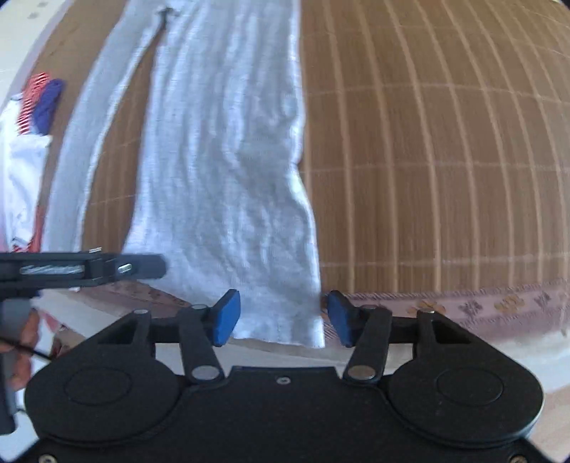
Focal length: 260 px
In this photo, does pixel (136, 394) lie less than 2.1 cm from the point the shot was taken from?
no

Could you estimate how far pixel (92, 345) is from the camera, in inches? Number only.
2.2

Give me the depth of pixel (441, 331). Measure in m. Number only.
0.075

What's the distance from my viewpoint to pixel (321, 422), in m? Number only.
0.040

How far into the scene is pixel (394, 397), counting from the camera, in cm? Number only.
4.4

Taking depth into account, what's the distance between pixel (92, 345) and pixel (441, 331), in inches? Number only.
4.3

